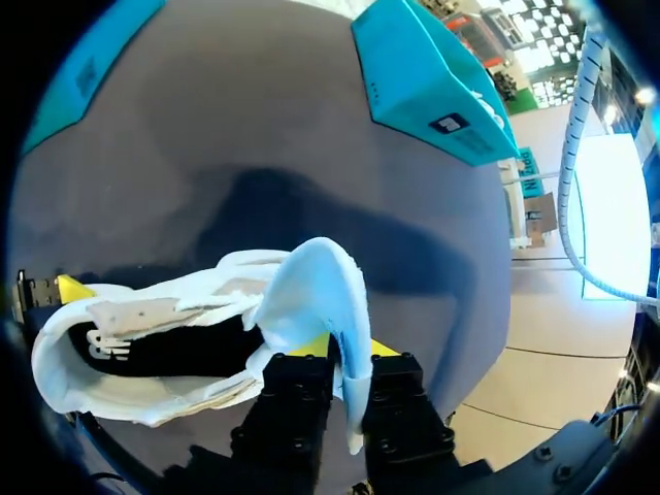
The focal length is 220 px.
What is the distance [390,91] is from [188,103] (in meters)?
0.253

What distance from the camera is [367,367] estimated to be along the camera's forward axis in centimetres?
7.6

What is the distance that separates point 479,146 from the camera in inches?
13.37

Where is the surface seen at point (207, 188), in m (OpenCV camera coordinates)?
(-0.125, -0.060, 0.163)

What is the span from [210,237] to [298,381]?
0.501 feet

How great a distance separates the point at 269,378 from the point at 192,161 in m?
0.194

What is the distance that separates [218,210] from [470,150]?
0.459m

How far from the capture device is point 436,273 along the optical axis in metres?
0.340

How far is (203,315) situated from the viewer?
12.9cm

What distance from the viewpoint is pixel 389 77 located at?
0.228m

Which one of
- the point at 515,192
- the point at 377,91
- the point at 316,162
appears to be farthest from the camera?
the point at 515,192

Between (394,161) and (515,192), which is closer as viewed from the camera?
(394,161)

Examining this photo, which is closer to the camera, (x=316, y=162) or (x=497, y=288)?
(x=316, y=162)

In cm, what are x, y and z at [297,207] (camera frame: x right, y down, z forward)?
(-4.8, -4.6, 21.3)

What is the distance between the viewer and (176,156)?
14.3 cm

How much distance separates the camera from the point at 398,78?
216 millimetres

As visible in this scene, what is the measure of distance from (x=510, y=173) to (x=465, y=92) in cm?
154.2

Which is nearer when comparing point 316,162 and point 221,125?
point 221,125

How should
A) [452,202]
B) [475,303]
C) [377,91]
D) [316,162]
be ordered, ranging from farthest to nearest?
[475,303] → [452,202] → [377,91] → [316,162]

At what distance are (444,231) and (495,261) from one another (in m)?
0.316

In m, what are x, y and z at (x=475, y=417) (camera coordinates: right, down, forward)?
(1.447, 1.803, 1.546)

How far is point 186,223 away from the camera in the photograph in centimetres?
15.3

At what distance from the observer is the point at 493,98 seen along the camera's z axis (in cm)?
35.9
